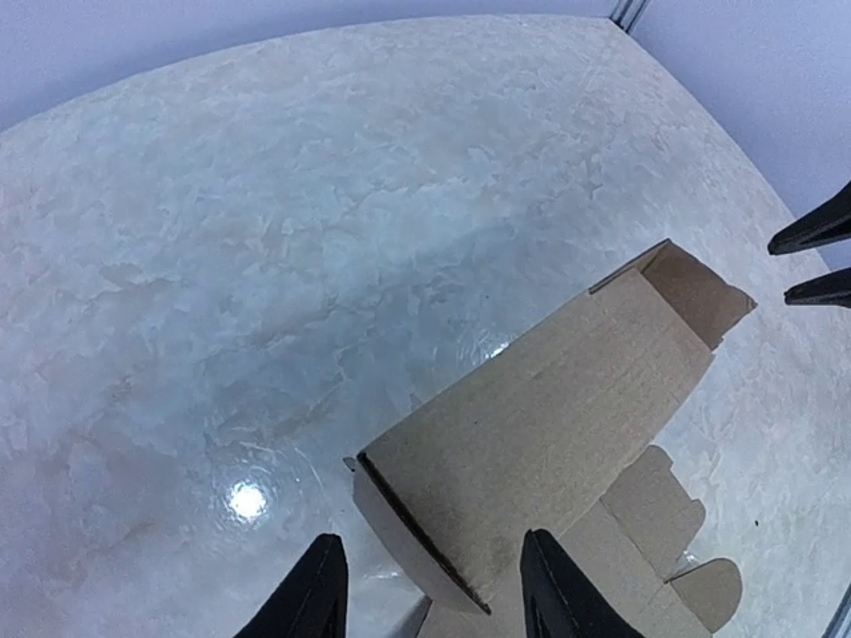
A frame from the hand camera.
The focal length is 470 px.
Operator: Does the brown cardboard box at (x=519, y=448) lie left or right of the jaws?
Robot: right
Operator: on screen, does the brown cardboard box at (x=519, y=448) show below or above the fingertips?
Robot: above
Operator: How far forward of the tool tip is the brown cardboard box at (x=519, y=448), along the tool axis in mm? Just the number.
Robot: 47
